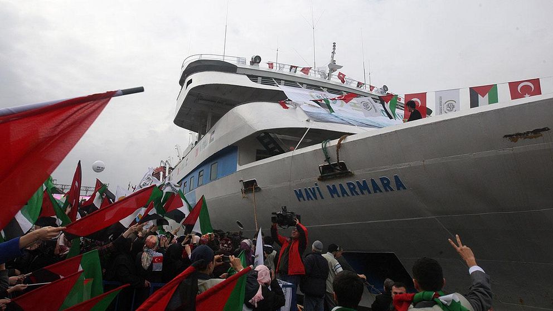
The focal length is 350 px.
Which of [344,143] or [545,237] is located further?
[344,143]

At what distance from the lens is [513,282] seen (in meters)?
5.77

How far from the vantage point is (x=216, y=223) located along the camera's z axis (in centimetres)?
1216

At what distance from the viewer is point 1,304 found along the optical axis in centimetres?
327

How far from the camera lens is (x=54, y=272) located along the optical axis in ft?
14.5

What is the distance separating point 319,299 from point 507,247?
3.25 m

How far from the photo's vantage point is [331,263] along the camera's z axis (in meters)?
5.39

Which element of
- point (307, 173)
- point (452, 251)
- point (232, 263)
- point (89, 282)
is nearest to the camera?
point (232, 263)

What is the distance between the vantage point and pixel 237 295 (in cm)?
291

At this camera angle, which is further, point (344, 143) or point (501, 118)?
point (344, 143)

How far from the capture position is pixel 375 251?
24.4 feet

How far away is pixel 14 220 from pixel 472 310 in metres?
4.13

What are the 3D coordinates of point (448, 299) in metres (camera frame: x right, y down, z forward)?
(1.04, 0.87, 2.09)

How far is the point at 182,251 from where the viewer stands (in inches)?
204

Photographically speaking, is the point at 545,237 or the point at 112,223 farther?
the point at 545,237

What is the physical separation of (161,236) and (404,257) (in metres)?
6.13

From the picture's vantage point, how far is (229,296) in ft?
9.25

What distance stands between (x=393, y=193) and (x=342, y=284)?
14.3ft

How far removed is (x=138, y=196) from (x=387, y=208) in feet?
14.7

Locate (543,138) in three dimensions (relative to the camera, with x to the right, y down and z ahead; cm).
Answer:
(377, -24, 488)

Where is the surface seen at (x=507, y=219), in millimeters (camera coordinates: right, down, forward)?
(3633, 1004, 5434)

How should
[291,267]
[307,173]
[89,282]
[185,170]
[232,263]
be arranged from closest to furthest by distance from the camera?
[232,263], [89,282], [291,267], [307,173], [185,170]

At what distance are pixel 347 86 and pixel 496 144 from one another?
33.2 feet
